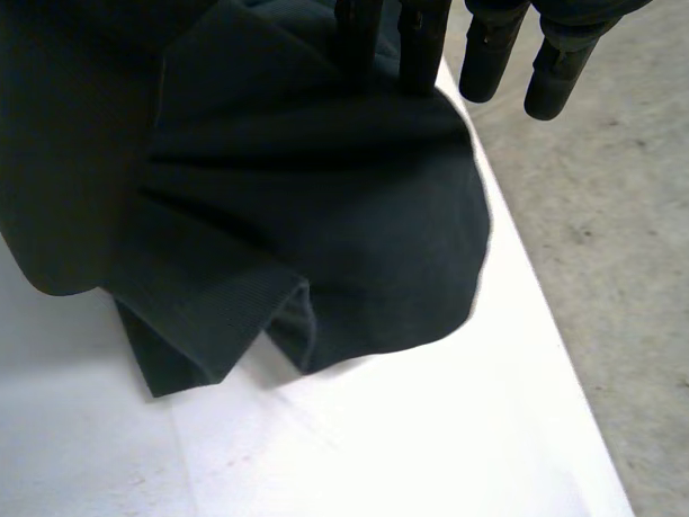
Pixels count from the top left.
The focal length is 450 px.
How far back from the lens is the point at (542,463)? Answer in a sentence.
In camera coordinates, the point at (542,463) has a depth of 35.9 cm.
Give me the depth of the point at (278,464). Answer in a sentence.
The camera is separated from the point at (278,464) by 17.2 cm.
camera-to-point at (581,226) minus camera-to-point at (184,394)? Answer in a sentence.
Measured from the camera, the point at (581,226) sits behind the point at (184,394) by 39.6 cm.
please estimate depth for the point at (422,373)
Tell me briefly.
The depth at the point at (422,373) is 27.2 cm.
